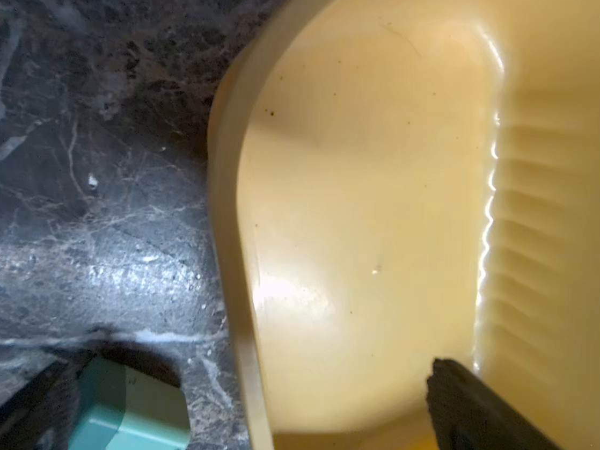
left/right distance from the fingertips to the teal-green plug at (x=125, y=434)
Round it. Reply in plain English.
The arm's lateral step to align the jaws with the teal-green plug at (x=125, y=434) is 4 cm to the left.
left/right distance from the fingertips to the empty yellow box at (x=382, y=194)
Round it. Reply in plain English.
The arm's lateral step to align the jaws with the empty yellow box at (x=382, y=194) is 6 cm to the right.
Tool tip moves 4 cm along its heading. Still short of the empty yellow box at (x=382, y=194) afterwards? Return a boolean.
true
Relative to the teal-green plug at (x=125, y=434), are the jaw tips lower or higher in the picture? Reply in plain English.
In the picture, the jaw tips appear higher than the teal-green plug at (x=125, y=434).
